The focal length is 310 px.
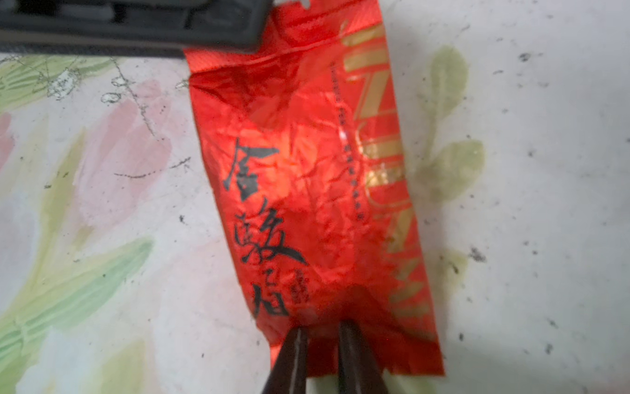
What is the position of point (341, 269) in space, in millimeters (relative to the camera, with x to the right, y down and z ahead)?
(7, 17, 81)

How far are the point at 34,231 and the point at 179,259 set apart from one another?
0.101m

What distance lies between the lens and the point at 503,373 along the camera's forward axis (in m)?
0.088

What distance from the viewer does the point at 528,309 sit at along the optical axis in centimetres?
8.8

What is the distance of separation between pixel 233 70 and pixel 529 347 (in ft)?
0.344

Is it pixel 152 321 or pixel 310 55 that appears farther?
pixel 152 321

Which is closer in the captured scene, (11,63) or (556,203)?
(556,203)

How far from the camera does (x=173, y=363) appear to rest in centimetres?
12.6

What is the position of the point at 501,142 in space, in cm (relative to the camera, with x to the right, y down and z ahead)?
(5.9, -1.6, 9.6)

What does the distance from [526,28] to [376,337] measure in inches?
4.04

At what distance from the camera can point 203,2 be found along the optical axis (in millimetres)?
65

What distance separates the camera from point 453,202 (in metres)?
0.098

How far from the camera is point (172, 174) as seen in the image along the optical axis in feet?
0.468

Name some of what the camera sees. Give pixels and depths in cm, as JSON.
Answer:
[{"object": "red foil tea bag", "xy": [313, 181], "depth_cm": 7.7}]

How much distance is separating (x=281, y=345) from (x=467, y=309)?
0.177 feet

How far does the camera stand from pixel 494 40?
10.1 centimetres

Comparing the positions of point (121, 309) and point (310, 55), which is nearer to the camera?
point (310, 55)

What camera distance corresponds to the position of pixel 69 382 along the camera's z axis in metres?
0.143
